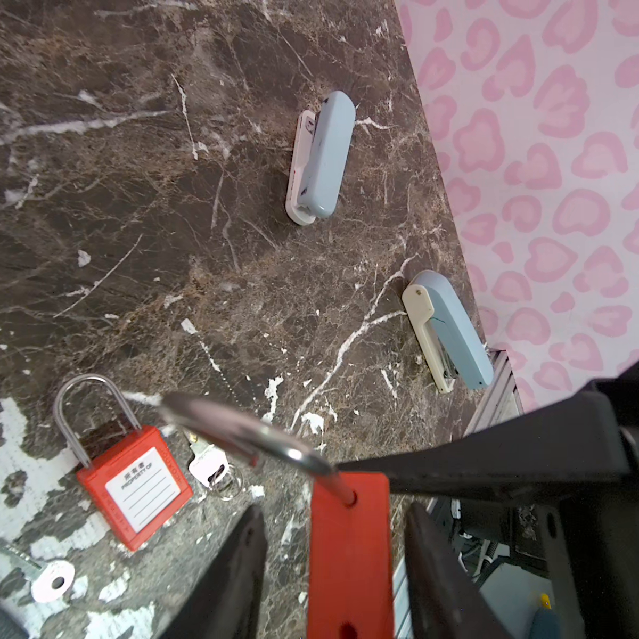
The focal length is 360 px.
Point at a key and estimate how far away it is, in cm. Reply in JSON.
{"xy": [49, 575], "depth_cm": 17.3}
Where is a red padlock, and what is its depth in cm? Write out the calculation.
Location: (134, 482)
Endpoints: (68, 381), (164, 522)
Size in pixels = sqrt((164 - 68)**2 + (522 - 381)**2) = 171 px
Real size ~ 8.7 cm
Distance from the camera = focal length * real size / size in pixels = 360 * 8.7 / 171 = 18.3 cm
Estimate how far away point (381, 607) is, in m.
0.08
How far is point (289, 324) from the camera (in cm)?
30.2
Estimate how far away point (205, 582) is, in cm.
6.7
